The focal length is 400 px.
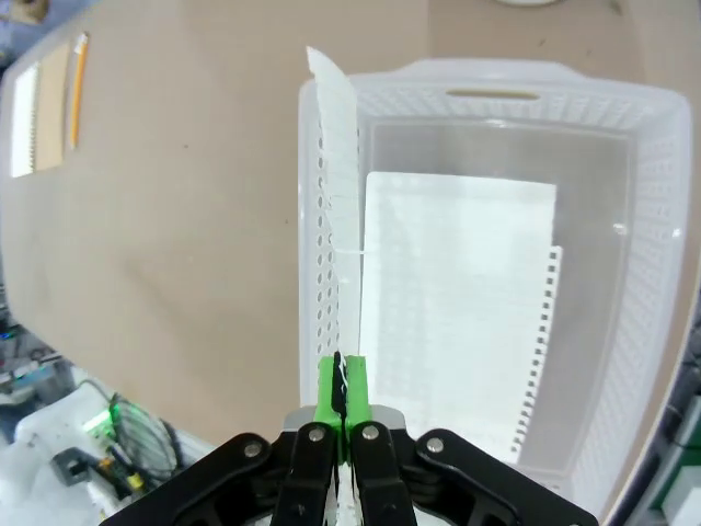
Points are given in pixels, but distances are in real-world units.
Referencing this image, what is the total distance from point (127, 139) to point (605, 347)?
51.0 cm

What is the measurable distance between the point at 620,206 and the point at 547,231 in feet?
0.180

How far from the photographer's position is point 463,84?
0.610 ft

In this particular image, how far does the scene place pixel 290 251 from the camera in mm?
328

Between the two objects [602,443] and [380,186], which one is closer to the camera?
[602,443]

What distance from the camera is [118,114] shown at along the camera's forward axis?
397 millimetres

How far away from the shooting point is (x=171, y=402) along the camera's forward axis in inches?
17.68

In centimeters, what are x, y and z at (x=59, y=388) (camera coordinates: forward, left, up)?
(262.3, 247.4, -99.2)

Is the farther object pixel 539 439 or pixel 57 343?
pixel 57 343

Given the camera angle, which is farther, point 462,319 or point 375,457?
point 462,319

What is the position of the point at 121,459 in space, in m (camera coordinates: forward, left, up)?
(0.734, 0.530, -0.432)

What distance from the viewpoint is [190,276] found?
38.6cm

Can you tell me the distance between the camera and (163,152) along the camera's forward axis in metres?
0.372

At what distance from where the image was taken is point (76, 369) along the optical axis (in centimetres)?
85.4

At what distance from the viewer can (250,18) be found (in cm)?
30.1

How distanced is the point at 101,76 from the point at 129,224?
8.37 inches

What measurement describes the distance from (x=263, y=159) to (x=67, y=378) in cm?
326.2
